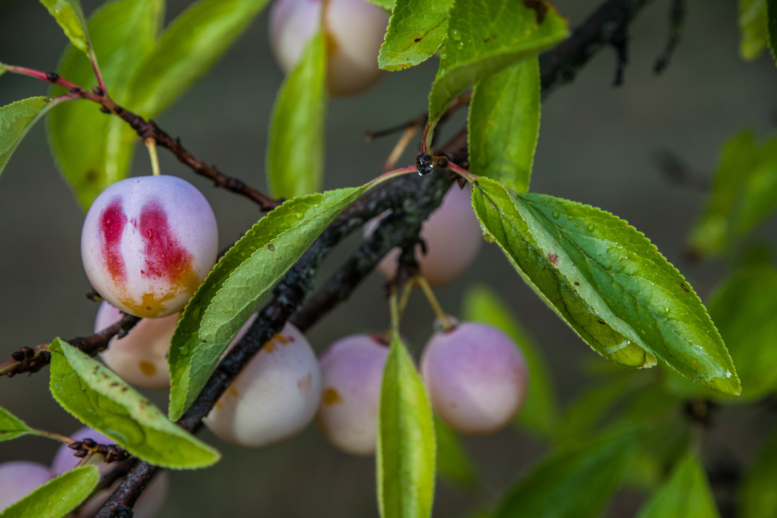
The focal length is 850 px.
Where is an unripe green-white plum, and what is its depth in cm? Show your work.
Location: (149, 244)
Opposite edges: (121, 309), (177, 179)
Size in the image = √((177 - 121)² + (309 - 179)²) = 142 px
True size ≈ 2.6 cm
Distance from the camera = focal length × true size / size in the image = 850 × 2.6 / 142 = 15.6 cm
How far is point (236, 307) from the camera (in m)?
0.149
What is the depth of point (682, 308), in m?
0.146
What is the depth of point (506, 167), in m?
0.176
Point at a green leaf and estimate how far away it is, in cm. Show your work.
Location: (620, 279)
Opposite edges: (478, 179), (739, 383)
Size in the image = √((739 - 478)² + (383 - 179)²) = 331 px
True size ≈ 5.7 cm
Distance from the camera = focal length × true size / size in the image = 850 × 5.7 / 331 = 14.6 cm
